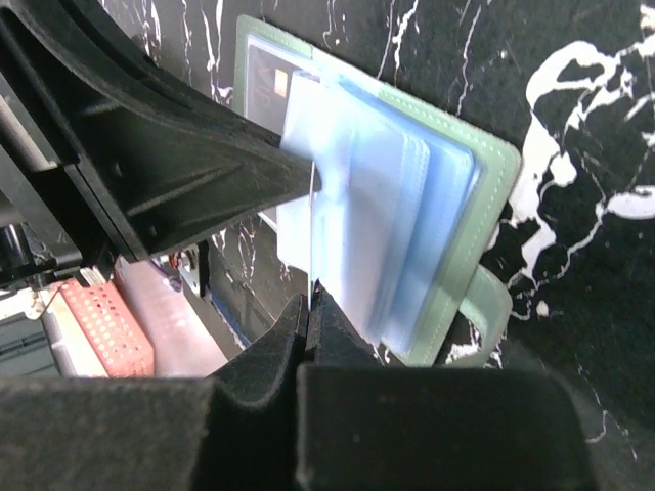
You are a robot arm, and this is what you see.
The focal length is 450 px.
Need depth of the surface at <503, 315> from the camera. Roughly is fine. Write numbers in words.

fifteen centimetres

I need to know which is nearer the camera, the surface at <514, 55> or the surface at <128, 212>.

the surface at <514, 55>

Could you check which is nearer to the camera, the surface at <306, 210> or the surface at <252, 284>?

the surface at <306, 210>

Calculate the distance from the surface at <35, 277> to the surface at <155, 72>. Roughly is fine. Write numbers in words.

twenty-six centimetres

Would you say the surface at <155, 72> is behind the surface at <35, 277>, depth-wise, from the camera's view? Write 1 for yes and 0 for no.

0

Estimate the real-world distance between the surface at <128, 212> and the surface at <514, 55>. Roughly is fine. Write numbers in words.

fourteen centimetres

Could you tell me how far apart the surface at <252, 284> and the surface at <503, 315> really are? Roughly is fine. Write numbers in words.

twenty centimetres

